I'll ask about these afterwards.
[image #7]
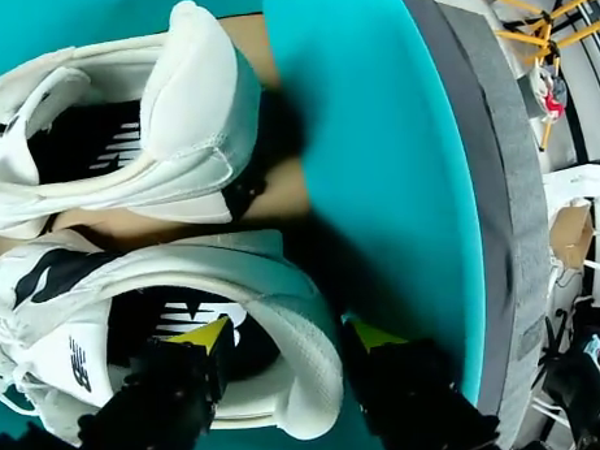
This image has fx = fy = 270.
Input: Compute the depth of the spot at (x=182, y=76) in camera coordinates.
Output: 56 millimetres
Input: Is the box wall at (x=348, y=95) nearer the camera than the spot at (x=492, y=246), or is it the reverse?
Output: the box wall at (x=348, y=95)
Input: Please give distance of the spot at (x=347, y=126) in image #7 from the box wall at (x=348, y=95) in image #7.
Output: 13 millimetres
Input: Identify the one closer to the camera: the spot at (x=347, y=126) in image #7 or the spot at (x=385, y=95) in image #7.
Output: the spot at (x=385, y=95) in image #7
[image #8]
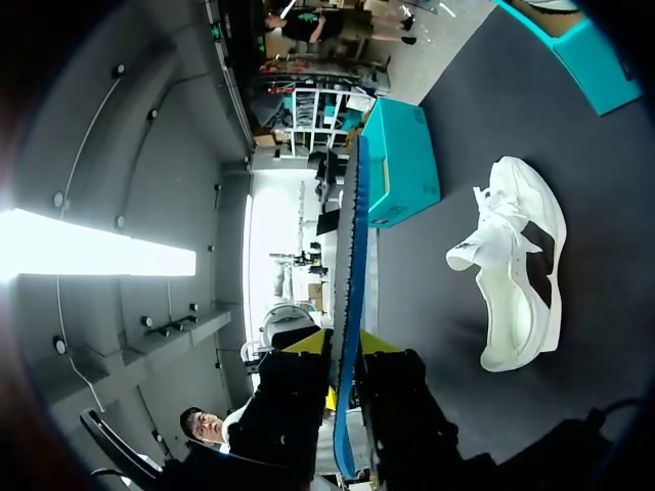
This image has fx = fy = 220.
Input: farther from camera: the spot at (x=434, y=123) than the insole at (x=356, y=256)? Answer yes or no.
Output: yes
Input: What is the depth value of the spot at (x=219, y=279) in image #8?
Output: 4315 millimetres
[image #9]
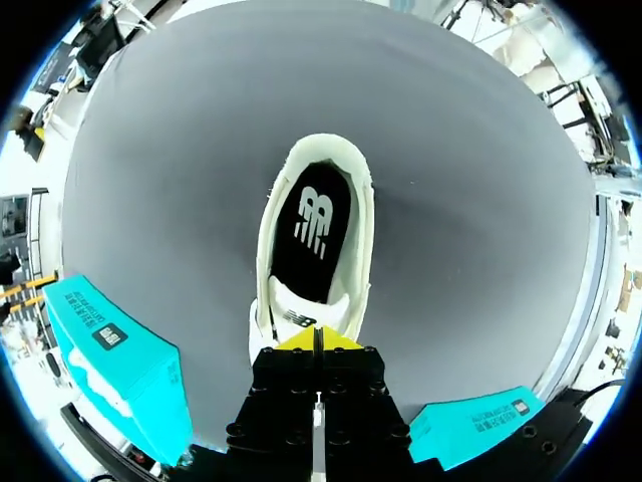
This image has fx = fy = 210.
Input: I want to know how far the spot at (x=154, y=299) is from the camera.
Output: 244 millimetres
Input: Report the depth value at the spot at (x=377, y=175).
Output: 216 millimetres
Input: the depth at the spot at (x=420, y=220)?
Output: 220 millimetres
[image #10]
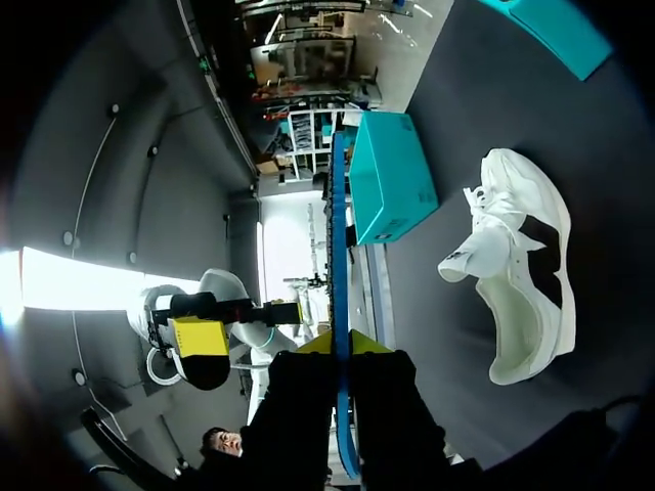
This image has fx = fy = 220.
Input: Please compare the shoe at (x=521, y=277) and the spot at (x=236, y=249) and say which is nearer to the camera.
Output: the shoe at (x=521, y=277)
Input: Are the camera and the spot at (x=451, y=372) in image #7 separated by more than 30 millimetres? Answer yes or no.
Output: yes
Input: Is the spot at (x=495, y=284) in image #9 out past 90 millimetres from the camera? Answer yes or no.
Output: yes
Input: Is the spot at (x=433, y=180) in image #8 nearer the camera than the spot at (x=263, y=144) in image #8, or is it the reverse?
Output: the spot at (x=433, y=180) in image #8
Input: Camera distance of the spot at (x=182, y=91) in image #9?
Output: 205 millimetres
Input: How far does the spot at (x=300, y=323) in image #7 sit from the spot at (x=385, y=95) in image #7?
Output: 75 millimetres
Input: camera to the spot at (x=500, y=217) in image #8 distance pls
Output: 201 millimetres
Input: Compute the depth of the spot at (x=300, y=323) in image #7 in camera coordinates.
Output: 85 millimetres
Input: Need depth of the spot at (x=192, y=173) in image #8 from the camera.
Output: 3175 millimetres
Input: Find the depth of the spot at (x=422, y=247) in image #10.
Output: 580 millimetres
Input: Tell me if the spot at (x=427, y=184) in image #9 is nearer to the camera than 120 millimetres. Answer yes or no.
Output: no
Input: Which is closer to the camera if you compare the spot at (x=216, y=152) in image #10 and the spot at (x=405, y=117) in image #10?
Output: the spot at (x=405, y=117) in image #10
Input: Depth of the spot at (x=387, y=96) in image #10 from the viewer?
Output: 2389 millimetres
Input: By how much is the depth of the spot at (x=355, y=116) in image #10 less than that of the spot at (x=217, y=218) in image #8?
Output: 1448 millimetres
